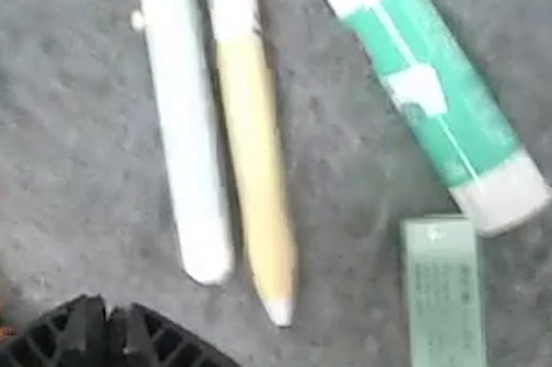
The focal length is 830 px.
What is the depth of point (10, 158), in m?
0.204
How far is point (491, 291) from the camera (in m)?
0.204
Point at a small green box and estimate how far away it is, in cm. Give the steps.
Position in the image: (443, 290)
Edge pixels: (412, 351), (484, 346)
Span in pixels = sqrt((484 - 412)^2 + (351 - 346)^2) = 72 px
Actual span: about 1.6 cm
Distance from the camera = focal length * actual span / span in pixels = 830 * 1.6 / 72 = 18.4 cm
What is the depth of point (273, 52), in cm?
20.6
